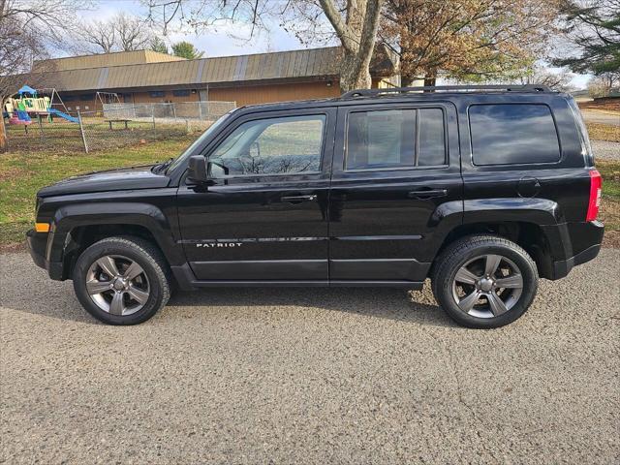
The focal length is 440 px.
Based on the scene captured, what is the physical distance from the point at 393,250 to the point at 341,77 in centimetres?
825

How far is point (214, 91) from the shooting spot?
115ft

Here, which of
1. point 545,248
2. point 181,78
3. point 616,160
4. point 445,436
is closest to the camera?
point 445,436

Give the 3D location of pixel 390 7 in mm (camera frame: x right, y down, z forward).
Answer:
(3417, -9513, 18469)

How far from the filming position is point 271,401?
2.76 meters

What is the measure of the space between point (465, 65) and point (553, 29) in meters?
4.55

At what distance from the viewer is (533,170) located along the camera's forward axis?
134 inches

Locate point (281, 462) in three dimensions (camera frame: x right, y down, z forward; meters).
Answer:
(-0.15, 1.20, 2.27)

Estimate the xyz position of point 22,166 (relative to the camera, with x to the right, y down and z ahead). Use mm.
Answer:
(-8288, -1915, 12617)

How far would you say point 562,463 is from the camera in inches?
86.7

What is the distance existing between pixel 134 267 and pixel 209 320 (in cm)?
79

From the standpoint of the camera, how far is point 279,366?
313 centimetres

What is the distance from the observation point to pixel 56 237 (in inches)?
147

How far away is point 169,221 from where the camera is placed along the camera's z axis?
3.64m

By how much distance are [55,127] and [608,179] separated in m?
27.9

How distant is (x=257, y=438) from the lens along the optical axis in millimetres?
2443

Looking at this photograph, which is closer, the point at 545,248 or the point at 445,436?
the point at 445,436

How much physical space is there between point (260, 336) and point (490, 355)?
1.76 metres

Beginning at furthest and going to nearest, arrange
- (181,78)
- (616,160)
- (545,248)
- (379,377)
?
(181,78) > (616,160) > (545,248) > (379,377)

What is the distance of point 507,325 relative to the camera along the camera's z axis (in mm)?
3582

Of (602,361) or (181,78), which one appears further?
(181,78)

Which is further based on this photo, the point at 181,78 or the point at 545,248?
the point at 181,78

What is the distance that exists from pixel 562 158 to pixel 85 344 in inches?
159
